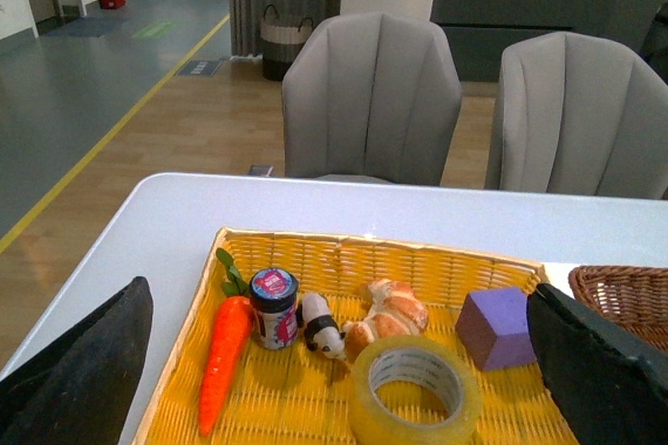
What's the range from the camera to the tape at pixel (404,442)?
a) 37.0 cm
b) 59.8 cm
a

Give me the in-plane correction for aiming the gripper at the tape at pixel (404,442).
a) left: 8.1 cm, then up: 28.3 cm
b) right: 8.1 cm, then up: 28.3 cm
c) right: 8.1 cm, then down: 28.3 cm
d) left: 8.1 cm, then down: 28.3 cm
c

